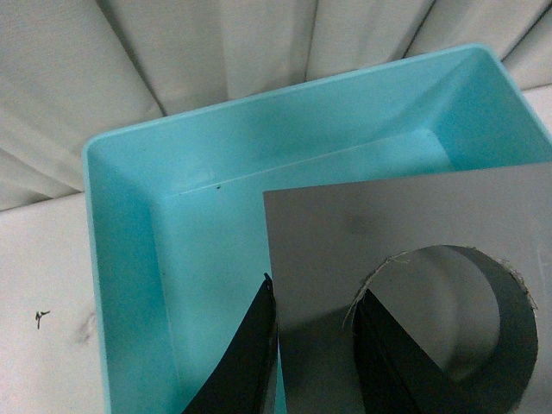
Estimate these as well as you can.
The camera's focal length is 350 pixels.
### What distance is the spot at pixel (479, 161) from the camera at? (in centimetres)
29.9 cm

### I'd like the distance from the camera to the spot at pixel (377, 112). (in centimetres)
30.0 cm

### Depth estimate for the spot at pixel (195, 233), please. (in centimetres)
31.3 cm

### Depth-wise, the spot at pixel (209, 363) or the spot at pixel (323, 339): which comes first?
The spot at pixel (323, 339)

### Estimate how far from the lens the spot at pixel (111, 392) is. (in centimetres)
18.3 cm

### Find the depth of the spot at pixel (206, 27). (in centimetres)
20.5 cm

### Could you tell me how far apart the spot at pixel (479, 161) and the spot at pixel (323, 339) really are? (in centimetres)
28.0 cm

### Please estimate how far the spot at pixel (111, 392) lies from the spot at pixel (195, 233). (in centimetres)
15.2 cm

